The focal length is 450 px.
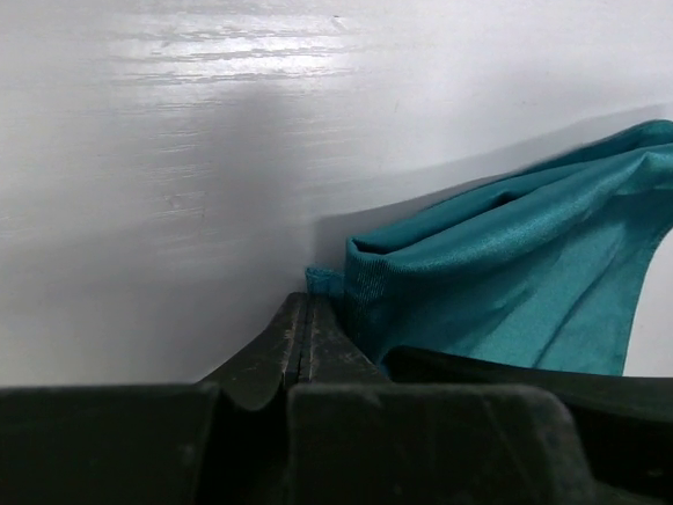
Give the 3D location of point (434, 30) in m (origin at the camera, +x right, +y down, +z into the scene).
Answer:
(0.032, -0.072, 0.148)

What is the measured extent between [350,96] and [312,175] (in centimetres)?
2.7

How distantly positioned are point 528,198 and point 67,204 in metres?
0.165

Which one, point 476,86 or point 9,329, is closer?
point 9,329

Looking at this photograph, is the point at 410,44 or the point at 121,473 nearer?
the point at 121,473

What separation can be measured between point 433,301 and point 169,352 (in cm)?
10.1

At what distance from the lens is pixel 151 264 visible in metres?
0.121

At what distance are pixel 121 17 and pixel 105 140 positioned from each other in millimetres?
27

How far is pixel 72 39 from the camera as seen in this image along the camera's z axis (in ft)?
0.314

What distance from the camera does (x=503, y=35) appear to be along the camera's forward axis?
0.541 feet

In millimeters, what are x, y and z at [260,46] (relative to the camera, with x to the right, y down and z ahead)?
(-20, -54, 118)

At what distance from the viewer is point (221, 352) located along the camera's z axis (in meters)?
0.142

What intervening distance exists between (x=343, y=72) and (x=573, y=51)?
11.6 centimetres

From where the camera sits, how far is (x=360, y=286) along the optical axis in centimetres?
15.7

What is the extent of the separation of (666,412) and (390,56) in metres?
0.119

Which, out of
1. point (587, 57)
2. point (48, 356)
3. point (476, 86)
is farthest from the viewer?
point (587, 57)

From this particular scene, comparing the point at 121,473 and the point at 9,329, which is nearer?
the point at 121,473

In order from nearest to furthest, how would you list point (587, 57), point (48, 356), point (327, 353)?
point (327, 353) < point (48, 356) < point (587, 57)

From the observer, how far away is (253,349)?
0.312 feet

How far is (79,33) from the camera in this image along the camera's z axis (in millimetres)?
96

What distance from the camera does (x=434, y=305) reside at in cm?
18.3

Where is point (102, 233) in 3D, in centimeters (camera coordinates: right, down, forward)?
(-5.9, -0.5, 11.1)

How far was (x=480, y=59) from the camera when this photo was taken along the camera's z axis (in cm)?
16.2
